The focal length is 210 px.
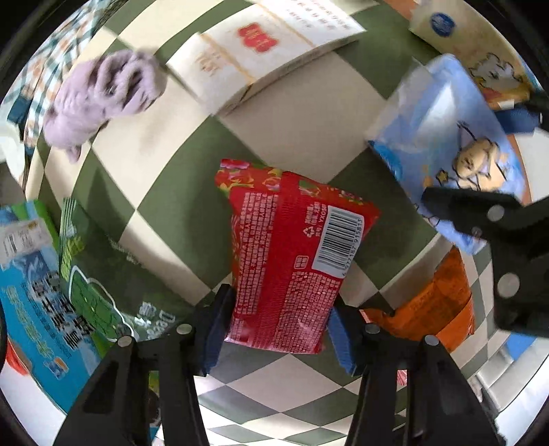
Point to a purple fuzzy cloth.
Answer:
(106, 100)

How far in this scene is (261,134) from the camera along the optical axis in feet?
0.248

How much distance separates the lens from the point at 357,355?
6.3 centimetres

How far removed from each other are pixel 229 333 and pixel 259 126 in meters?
0.098

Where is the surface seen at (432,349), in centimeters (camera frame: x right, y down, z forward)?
(5.8, 4.3, 5.4)

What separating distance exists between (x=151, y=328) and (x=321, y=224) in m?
0.111

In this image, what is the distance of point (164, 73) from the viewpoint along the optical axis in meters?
0.068

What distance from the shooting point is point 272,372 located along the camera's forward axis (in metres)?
0.108

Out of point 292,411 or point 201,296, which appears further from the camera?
point 292,411

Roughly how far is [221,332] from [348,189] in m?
0.081

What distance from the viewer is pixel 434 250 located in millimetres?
87

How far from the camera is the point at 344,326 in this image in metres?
0.078

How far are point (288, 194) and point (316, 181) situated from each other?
0.043 ft

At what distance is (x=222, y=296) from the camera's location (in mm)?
91

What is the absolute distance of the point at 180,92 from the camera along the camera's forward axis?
0.073 m

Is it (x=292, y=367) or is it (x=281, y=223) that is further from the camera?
(x=292, y=367)

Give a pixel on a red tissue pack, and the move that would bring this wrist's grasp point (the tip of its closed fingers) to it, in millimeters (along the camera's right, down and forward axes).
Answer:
(288, 254), offset (5, -27, -46)

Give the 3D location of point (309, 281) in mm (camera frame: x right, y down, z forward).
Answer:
(14, 21, 89)

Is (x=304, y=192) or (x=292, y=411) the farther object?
(x=292, y=411)

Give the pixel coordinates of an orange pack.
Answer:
(432,302)
